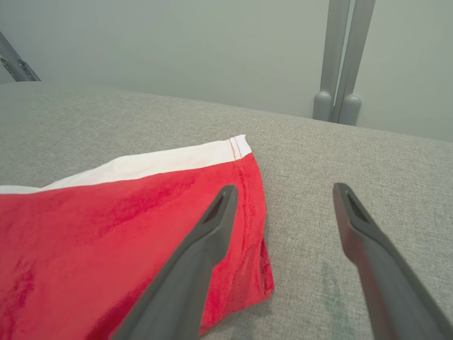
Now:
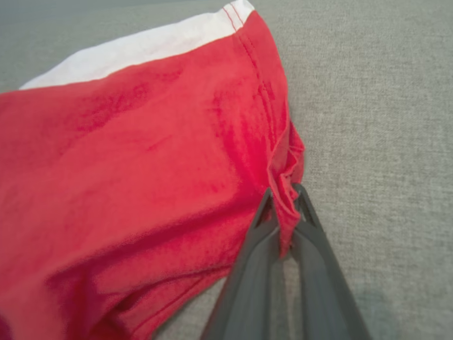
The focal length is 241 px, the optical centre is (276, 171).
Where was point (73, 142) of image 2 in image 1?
[114, 231]
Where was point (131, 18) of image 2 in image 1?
[165, 116]
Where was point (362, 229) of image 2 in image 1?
[300, 332]
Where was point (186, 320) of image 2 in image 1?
out of view
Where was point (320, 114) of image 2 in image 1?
[289, 238]
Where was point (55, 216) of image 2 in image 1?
[98, 292]
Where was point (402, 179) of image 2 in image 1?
[332, 299]
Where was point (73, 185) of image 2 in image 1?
[112, 269]
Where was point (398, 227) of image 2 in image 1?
[322, 334]
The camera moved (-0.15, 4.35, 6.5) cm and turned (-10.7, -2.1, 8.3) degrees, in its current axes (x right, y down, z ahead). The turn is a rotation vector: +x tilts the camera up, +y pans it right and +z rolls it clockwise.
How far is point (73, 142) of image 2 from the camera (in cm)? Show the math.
In image 1: (114, 231)
Lens distortion: too large to triangulate
Estimated depth ~ 12.8 cm
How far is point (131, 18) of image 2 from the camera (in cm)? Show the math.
In image 1: (165, 116)
Lens distortion: too large to triangulate
Estimated depth ~ 22.6 cm
